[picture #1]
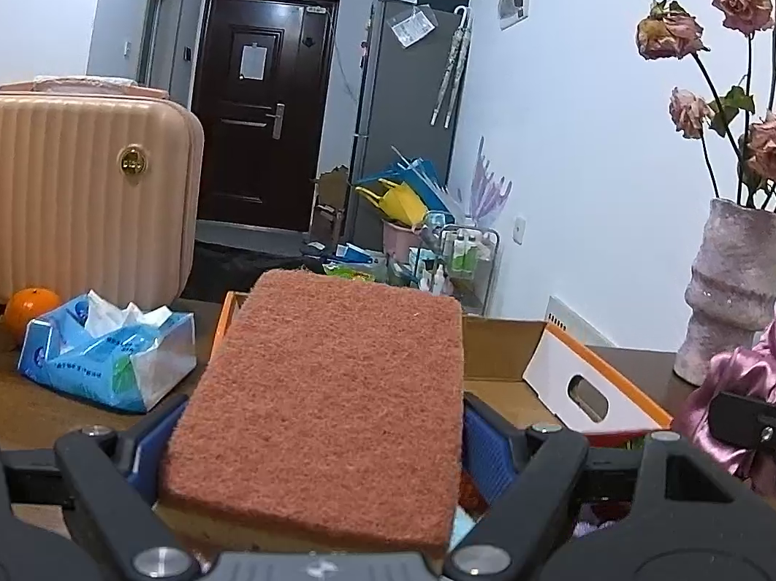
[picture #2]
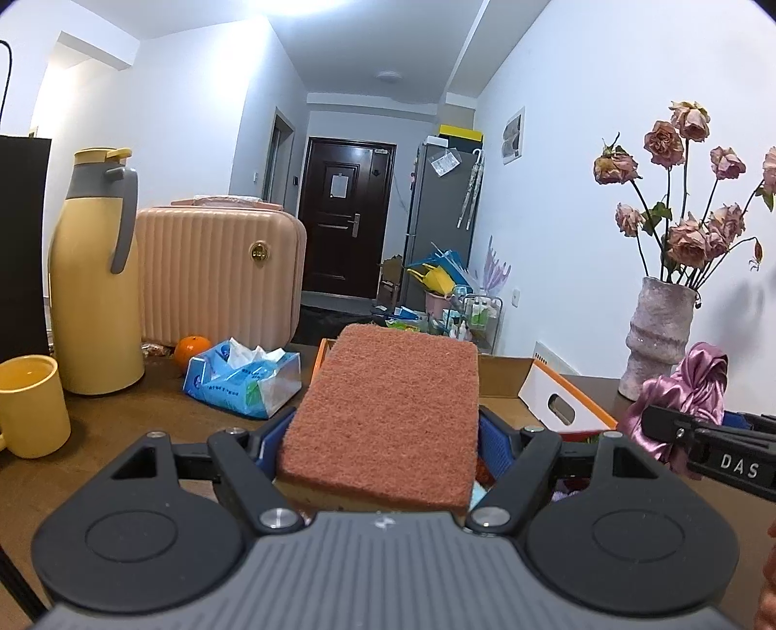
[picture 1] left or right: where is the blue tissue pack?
left

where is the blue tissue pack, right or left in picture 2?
left

